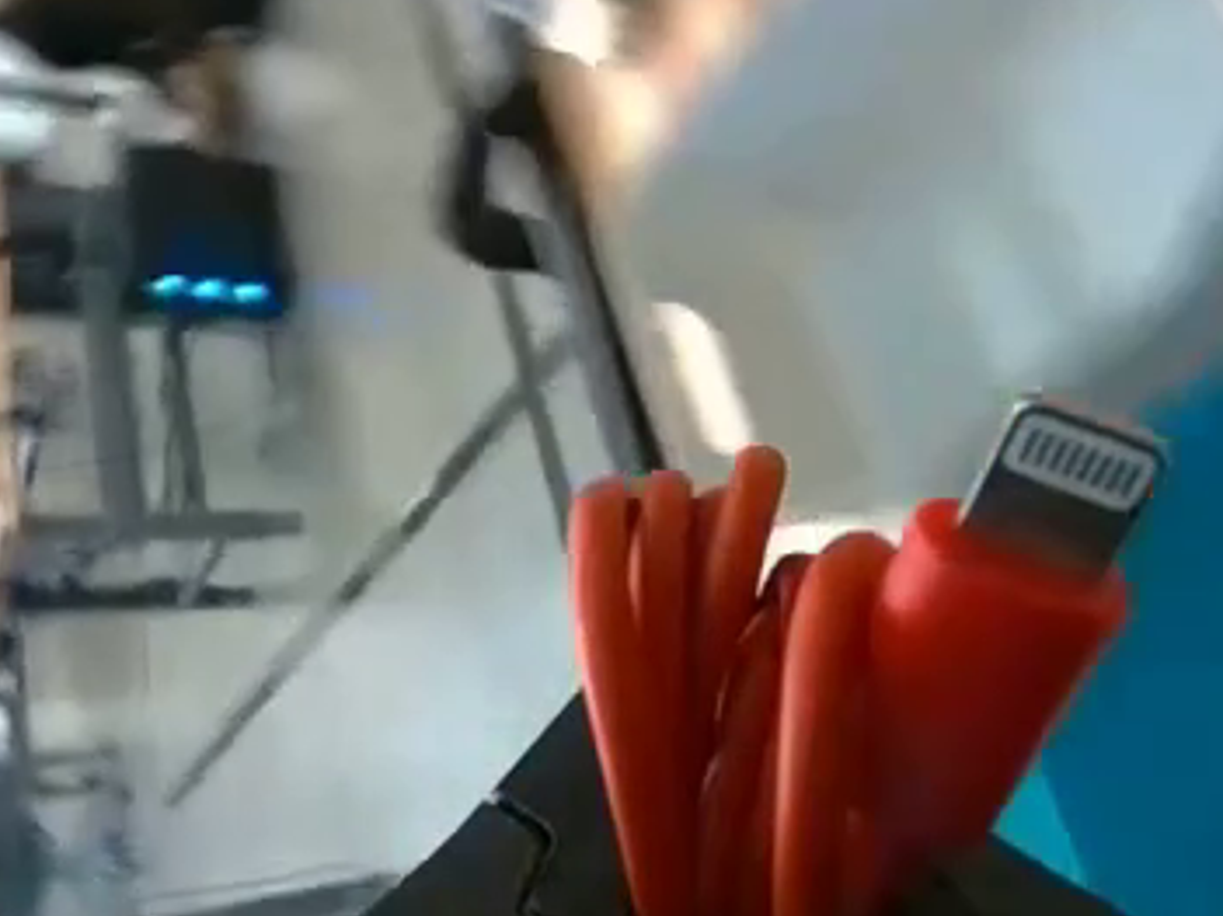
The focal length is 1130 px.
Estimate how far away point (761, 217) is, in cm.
41.5
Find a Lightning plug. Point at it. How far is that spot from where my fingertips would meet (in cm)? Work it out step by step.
Where the fingertips would meet: pixel (708, 719), depth ≈ 11.0 cm
Lightning plug: pixel (1050, 489), depth ≈ 7.4 cm
Ahead = object depth − fingertip depth = 7.4 − 11.0 = -3.6 cm
Right of the fingertips ≈ 1.9 cm
Down from the fingertips ≈ -2.1 cm
Total distance = √(ahead² + right² + down²) = √((-3.6)² + 1.9² + (-2.1)²) = 4.6 cm
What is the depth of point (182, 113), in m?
4.532
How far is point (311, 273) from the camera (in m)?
3.831
